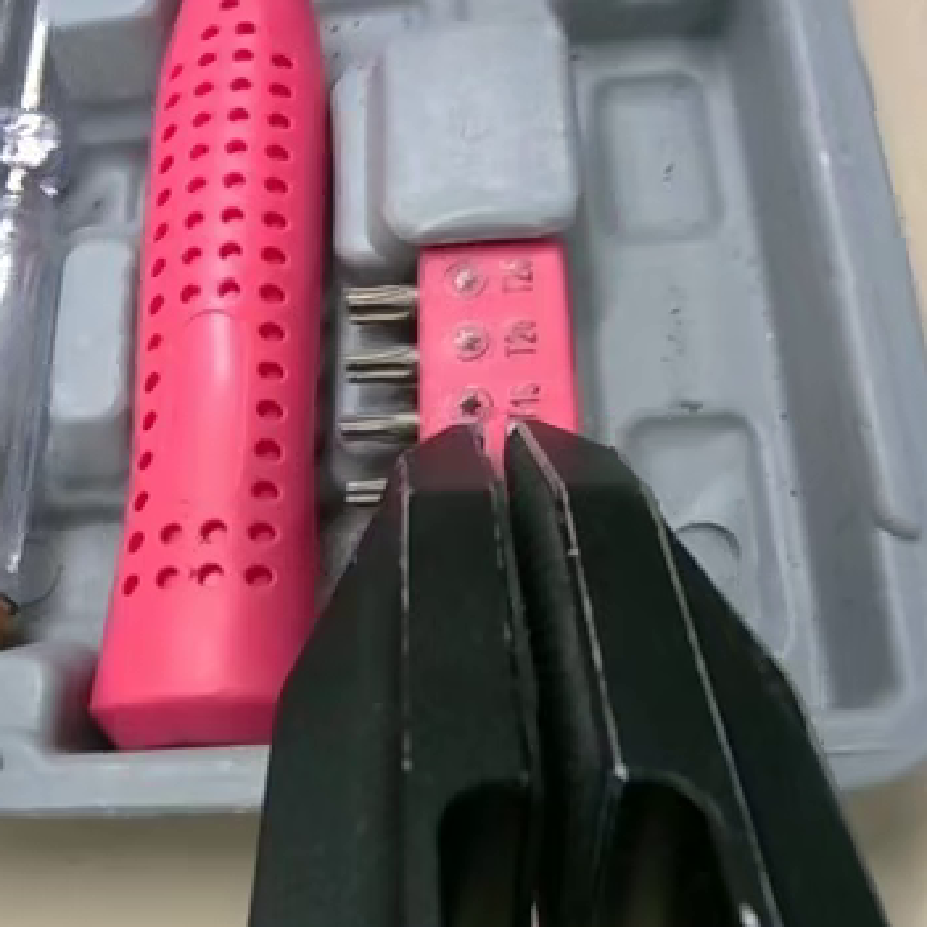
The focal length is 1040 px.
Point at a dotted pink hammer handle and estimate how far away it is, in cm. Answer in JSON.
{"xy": [209, 616], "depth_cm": 10.0}
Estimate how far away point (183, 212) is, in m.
0.119
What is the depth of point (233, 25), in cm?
12.7
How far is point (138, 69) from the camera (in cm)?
13.8
